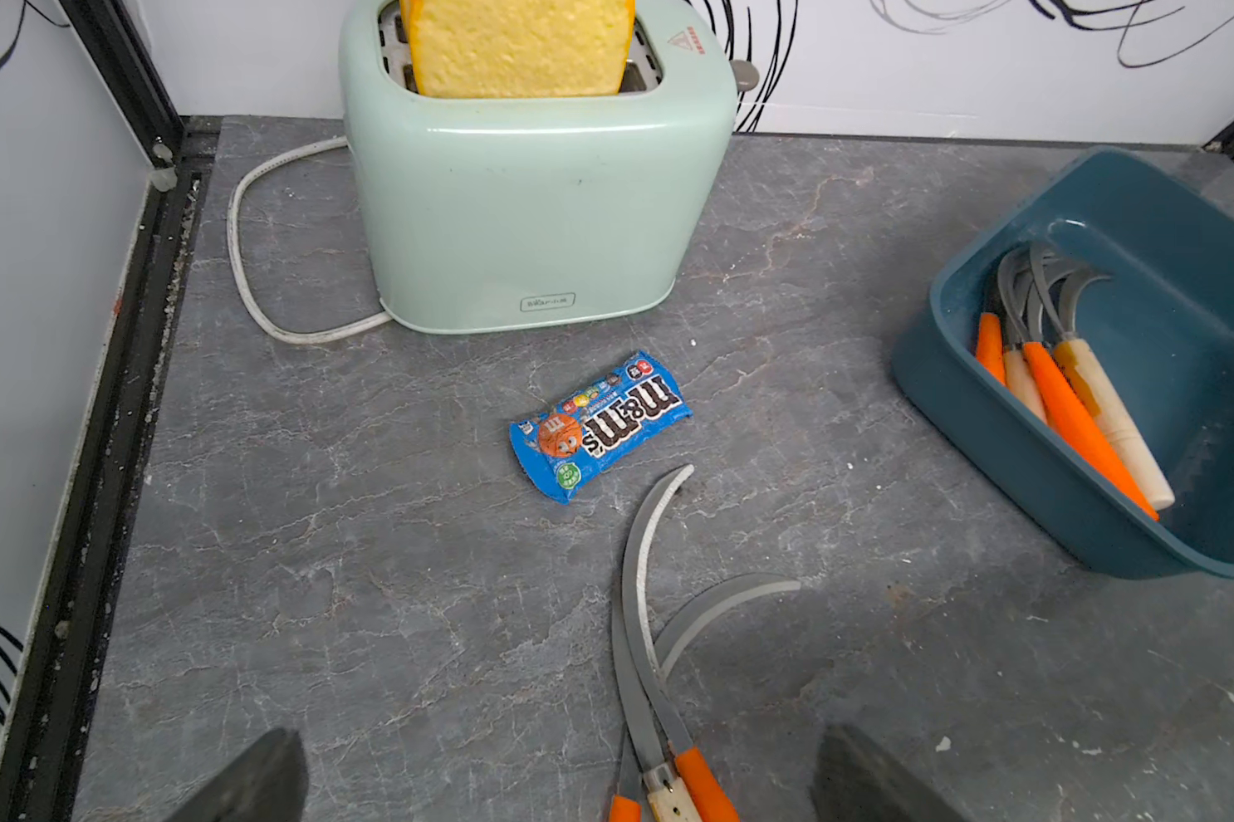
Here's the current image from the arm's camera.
the candy pack width across: 5 cm
